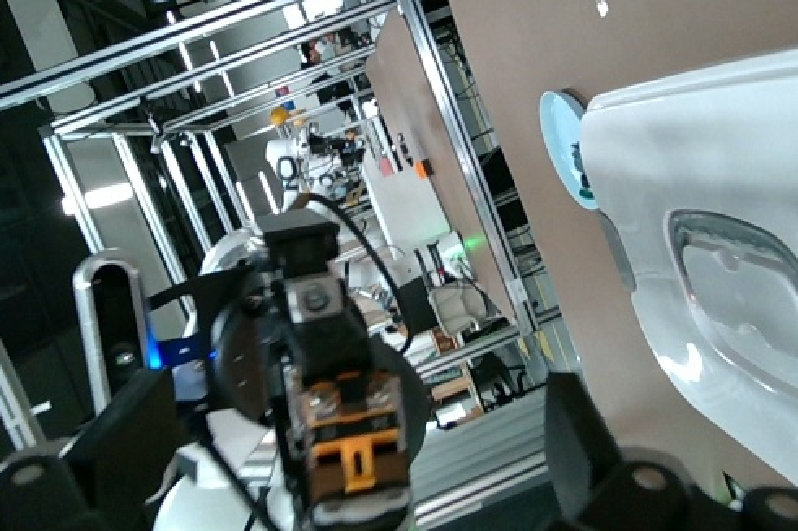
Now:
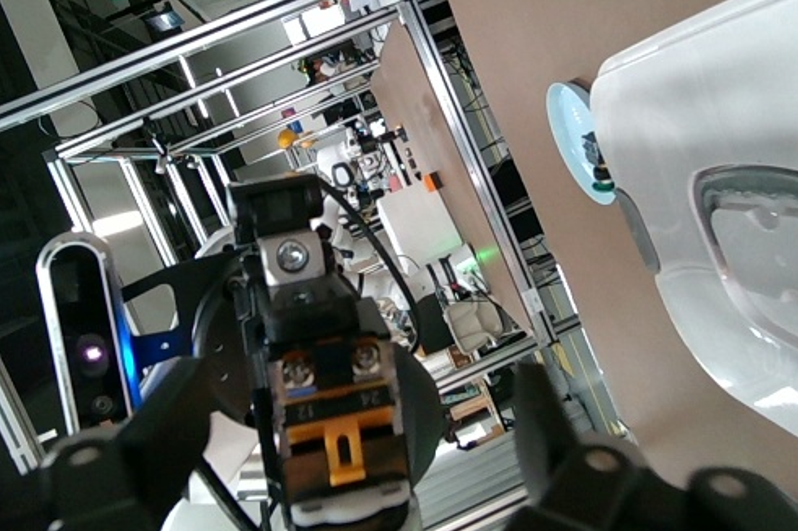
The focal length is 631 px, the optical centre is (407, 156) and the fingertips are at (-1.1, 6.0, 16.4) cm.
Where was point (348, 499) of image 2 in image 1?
[360, 502]
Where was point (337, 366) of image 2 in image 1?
[355, 396]
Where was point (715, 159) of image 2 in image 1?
[687, 203]
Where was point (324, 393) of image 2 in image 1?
[344, 418]
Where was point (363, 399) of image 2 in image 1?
[375, 423]
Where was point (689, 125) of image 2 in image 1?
[666, 170]
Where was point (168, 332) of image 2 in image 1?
[188, 337]
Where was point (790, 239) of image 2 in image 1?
[748, 281]
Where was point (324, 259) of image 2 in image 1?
[341, 299]
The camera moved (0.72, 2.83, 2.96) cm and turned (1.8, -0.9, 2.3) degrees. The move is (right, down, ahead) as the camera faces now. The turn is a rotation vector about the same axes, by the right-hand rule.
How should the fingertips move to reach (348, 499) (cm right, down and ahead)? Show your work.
Match in image 1: (360, 502)
Lens distortion: small
With the camera's turn undone = (360, 502) rotated by (-1.8, 0.9, -2.3) degrees = (384, 529)
Parallax in x = 384 - 348 = 36 px
Pixels from centre = 384 - 407 = -23 px
Depth = (focal length * move right - pixels from centre * move ahead) / parallax = (631 * 0.72 - (-23) * 2.96) / 36 = (454.32 - (-68.08)) / 36 = 522.4 / 36 = 14.5 cm
Right of the camera = (x - centre x) * depth / focal length = (348 - 407) * 14.5 / 631 = -1.4 cm
Down from the camera = (y - centre y) * depth / focal length = (499 - 156) * 14.5 / 631 = 7.9 cm
Offset = (right, down, depth) - fingertips = (-1.4, 7.9, 14.5) - (-1.1, 6.0, 16.4) = (-0.3, 1.9, -1.9) cm
If I closed now, would that point be between the fingertips? maybe
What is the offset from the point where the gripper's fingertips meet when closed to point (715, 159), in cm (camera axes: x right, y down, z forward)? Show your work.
Match in image 1: (687, 203)
Lens distortion: small
With the camera's turn undone = (687, 203) rotated by (-1.8, 0.9, -2.3) degrees = (702, 212)
Parallax in y = 212 - 159 = 53 px
Pixels from centre = 212 - 156 = 56 px
Depth = (focal length * move down - pixels from centre * move ahead) / parallax = (631 * 2.83 - 56 * 2.96) / 53 = (1785.73 - 165.76) / 53 = 1619.97 / 53 = 30.6 cm
Right of the camera: about 15.1 cm
Down from the camera: about 0.2 cm
Offset = (right, down, depth) - fingertips = (15.1, 0.2, 30.6) - (-1.1, 6.0, 16.4) = (16.2, -5.8, 14.2) cm
If I closed now, would that point be between the fingertips? no
